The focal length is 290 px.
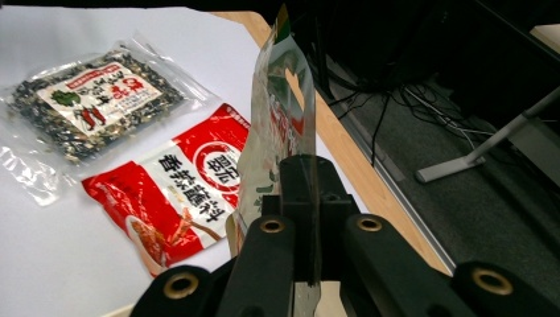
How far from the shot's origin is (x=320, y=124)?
0.515 m

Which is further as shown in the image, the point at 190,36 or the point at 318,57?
the point at 318,57

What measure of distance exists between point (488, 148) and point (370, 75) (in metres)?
0.715

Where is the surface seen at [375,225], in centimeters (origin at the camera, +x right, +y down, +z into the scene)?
(2.4, 1.7, 7.1)

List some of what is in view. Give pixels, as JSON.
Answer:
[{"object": "pouch", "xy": [281, 111]}]

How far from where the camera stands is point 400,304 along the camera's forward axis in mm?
47

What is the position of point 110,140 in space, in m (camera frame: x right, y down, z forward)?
(-0.216, -0.023, 0.365)

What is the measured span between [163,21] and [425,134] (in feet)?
5.135

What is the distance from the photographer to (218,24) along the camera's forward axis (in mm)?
597

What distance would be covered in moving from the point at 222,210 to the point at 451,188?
146.9 cm

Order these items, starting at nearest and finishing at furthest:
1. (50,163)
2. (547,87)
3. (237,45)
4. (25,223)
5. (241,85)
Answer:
(25,223) < (50,163) < (241,85) < (237,45) < (547,87)

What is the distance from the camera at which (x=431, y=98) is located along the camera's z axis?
6.241 feet

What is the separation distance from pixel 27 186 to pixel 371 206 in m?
0.437

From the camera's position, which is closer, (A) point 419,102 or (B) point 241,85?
(B) point 241,85

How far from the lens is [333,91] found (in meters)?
1.681

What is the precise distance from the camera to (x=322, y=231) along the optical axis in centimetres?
7.7

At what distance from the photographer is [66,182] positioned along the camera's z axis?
32.6 cm

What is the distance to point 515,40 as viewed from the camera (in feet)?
2.657
